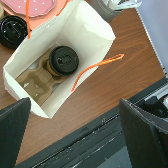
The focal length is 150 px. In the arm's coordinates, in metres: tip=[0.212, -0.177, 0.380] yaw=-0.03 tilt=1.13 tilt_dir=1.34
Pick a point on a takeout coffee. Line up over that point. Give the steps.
Takeout coffee: pixel (64, 60)
Going straight down, the gripper lands at: (31, 110)
Error right in the image ≈ 0.062 m
Error up in the image ≈ 0.133 m
Image right, in the arm's axes = (cos(yaw), sin(yaw)) = (cos(-0.03), sin(-0.03)) = (1.000, -0.030)
Image up, in the arm's axes = (-sin(yaw), cos(yaw)) = (0.030, 1.000)
Move = error right × image right + error up × image up = 0.062 × (1.000, -0.030) + 0.133 × (0.030, 1.000) = (0.066, 0.131) m
New position = tip + move = (0.212, -0.177) + (0.066, 0.131) = (0.278, -0.046) m
Distance to move = √(0.066² + 0.131²) = 0.147 m
Lined up to begin with (within 0.02 m)? 0.147 ≥ 0.02, so no
